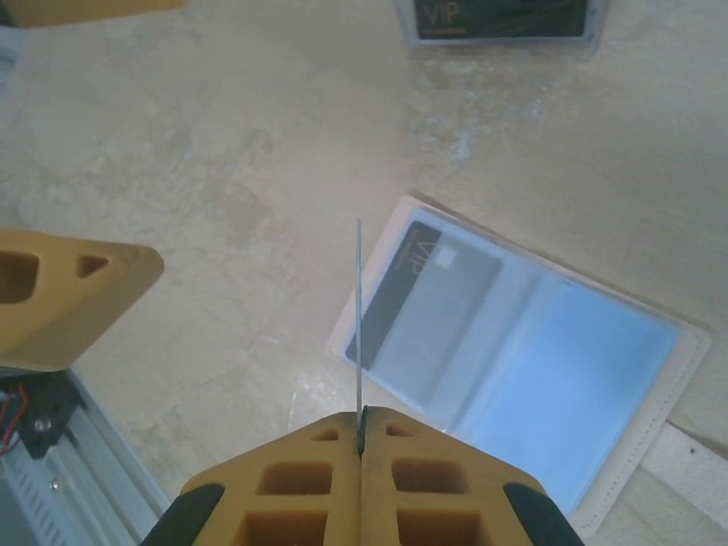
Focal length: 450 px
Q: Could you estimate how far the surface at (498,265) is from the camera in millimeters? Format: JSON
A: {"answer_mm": 232}
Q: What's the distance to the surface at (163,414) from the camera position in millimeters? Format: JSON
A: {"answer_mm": 331}
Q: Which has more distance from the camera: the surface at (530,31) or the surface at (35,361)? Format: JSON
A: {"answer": "surface at (530,31)"}
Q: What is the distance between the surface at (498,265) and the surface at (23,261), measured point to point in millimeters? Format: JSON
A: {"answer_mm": 199}
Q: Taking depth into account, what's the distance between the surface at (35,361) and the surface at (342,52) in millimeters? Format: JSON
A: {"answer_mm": 269}
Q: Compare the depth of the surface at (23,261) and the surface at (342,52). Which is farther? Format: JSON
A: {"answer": "surface at (342,52)"}
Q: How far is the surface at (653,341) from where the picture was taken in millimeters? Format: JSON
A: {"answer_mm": 198}
